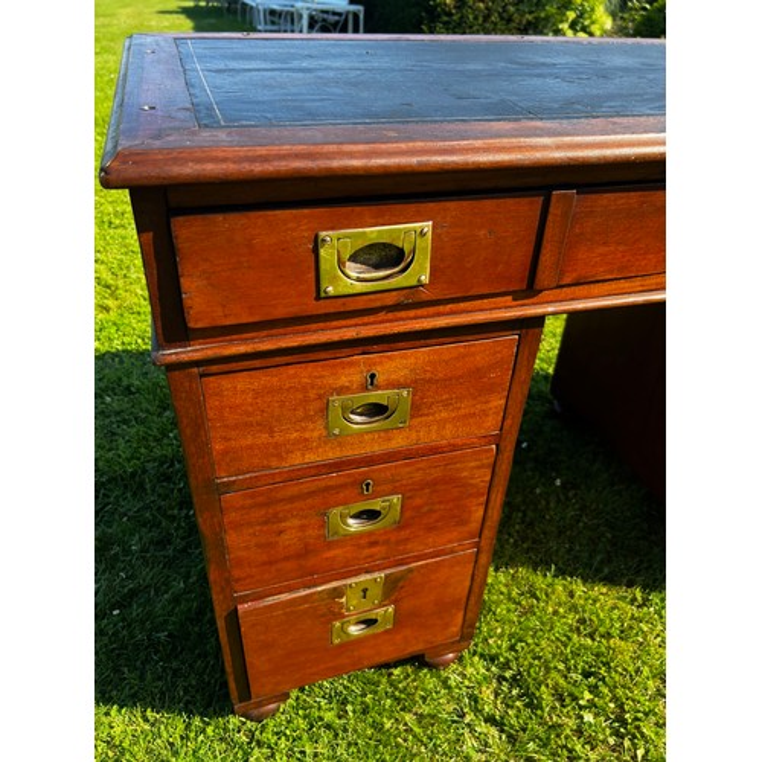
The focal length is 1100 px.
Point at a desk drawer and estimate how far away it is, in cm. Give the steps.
Position in the image: (293, 253)
Endpoints: (180, 272), (534, 241)
Span in the image = √((534 - 180)² + (272 - 241)²) = 355 px
Real span ≈ 34.7 cm
Depth = focal length · real span / span in the image = 1100 · 34.7 / 355 = 107.5 cm
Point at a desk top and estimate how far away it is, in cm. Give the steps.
Position in the image: (380, 107)
Endpoints: (115, 116), (663, 98)
Span in the image = √((663 - 115)² + (116 - 98)²) = 548 px
Real span ≈ 58.0 cm
Depth = focal length · real span / span in the image = 1100 · 58.0 / 548 = 116.4 cm
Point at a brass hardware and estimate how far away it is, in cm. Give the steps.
Position in the image: (374, 259)
Endpoints: (319, 267), (430, 250)
Span in the image = √((430 - 319)² + (267 - 250)²) = 112 px
Real span ≈ 11.2 cm
Depth = focal length · real span / span in the image = 1100 · 11.2 / 112 = 110.0 cm
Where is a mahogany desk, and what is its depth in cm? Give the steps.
Position in the image: (371, 305)
Endpoints: (261, 717), (439, 40)
Span in the image = √((439 - 261)² + (717 - 40)²) = 700 px
Real span ≈ 75.3 cm
Depth = focal length · real span / span in the image = 1100 · 75.3 / 700 = 118.3 cm
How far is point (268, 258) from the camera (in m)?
1.051
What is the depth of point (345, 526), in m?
1.324
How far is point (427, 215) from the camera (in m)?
1.079
